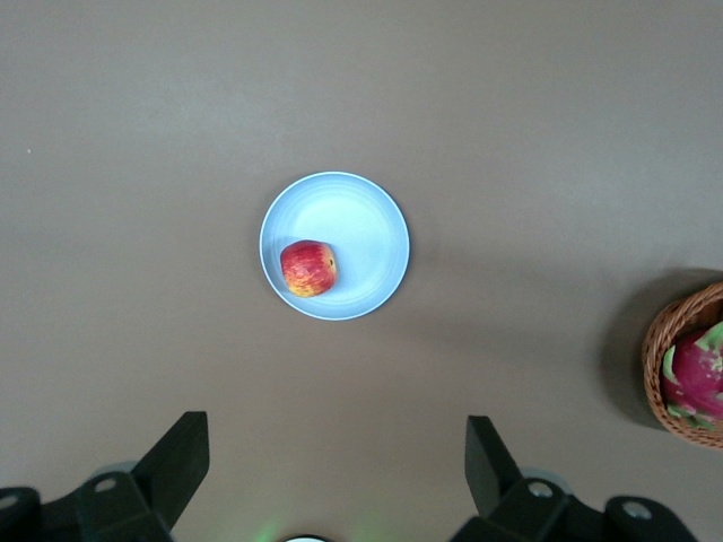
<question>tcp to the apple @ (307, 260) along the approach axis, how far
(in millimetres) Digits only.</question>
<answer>384</answer>
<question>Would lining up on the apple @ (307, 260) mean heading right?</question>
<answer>Nope.</answer>
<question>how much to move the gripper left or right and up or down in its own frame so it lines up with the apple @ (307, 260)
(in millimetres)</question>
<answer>left: 61; up: 48</answer>
